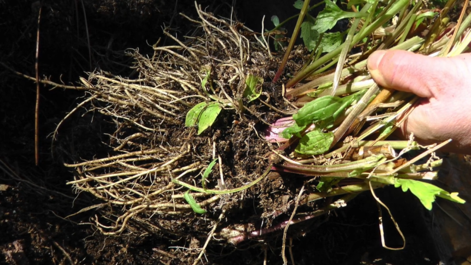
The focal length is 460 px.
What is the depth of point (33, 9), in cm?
39.6
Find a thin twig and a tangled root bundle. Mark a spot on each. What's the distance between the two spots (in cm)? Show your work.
Thin twig: at (37, 96), depth ≈ 38.1 cm
Tangled root bundle: at (178, 144), depth ≈ 38.0 cm
Gap across the image ≈ 12.3 cm
Depth gap = 38.1 − 38.0 = 0.1 cm
Straight-line distance = √(gap across the image² + depth gap²) = √(12.3² + 0.1²) = 12.3 cm
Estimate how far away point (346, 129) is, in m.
0.34
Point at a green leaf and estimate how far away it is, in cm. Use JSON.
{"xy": [426, 191], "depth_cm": 28.7}
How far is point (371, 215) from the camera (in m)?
0.47
